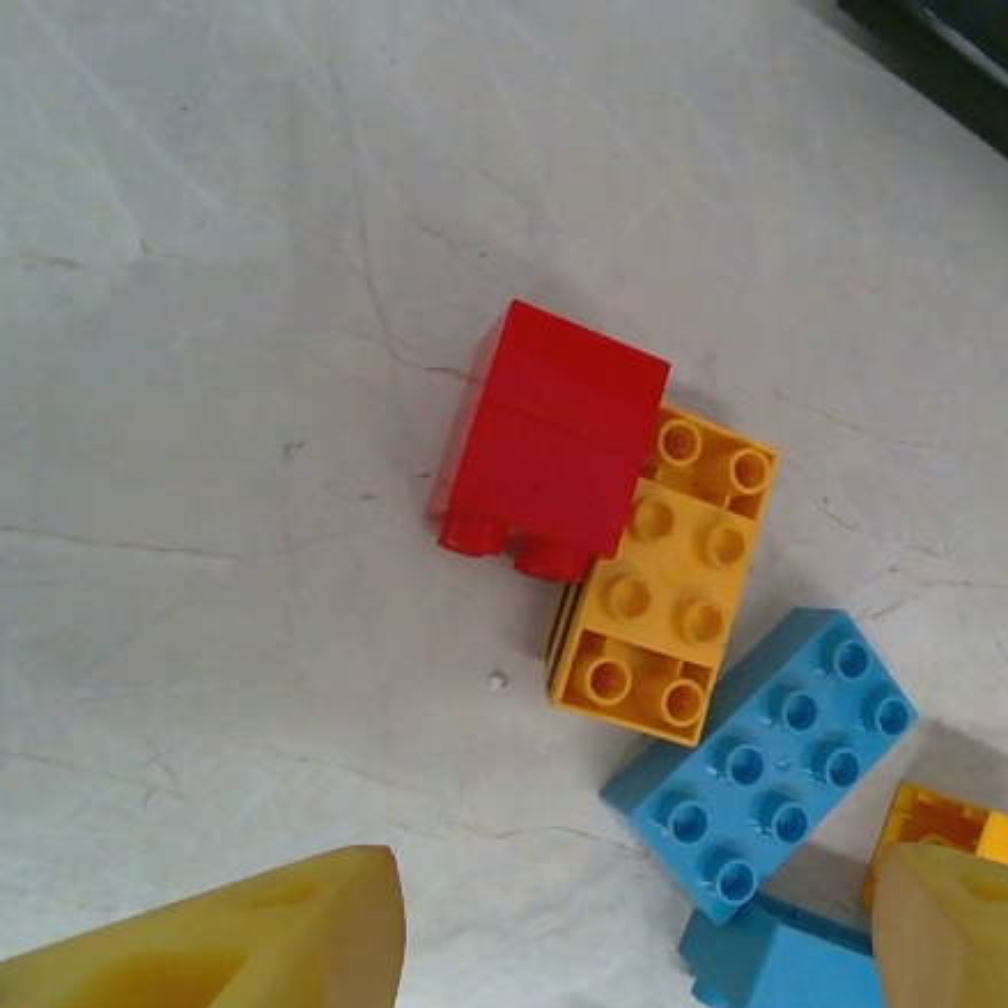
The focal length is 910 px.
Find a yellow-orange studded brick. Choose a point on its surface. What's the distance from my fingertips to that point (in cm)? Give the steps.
Where the fingertips would meet: pixel (637, 895), depth: about 9.3 cm
Yellow-orange studded brick: pixel (662, 575), depth: about 17.7 cm
Forward = object depth - fingertip depth = 17.7 - 9.3 = 8.4 cm
Right of the fingertips: about 0.6 cm
Down from the fingertips: about -3.1 cm
Distance = sqrt(forward^2 + right^2 + down^2) = sqrt(8.4^2 + 0.6^2 + (-3.1)^2) = 9.0 cm
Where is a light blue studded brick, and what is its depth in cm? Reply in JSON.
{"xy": [770, 758], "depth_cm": 18.6}
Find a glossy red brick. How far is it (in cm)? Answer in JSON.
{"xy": [552, 437], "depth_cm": 15.9}
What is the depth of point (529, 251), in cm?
19.1
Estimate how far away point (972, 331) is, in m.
0.231
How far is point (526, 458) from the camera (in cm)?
15.7
